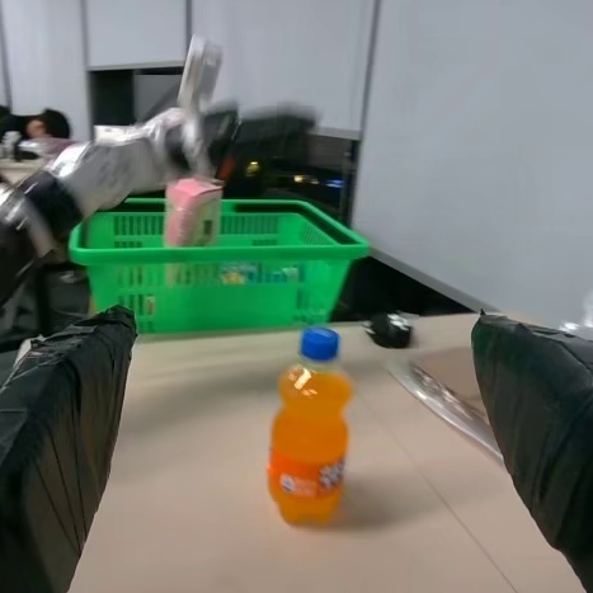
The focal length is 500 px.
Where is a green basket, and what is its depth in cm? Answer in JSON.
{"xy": [233, 267], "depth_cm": 69.9}
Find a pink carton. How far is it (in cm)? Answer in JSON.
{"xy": [191, 211], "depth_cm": 61.3}
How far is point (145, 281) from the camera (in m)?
0.679
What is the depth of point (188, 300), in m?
0.702
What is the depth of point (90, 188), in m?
0.451
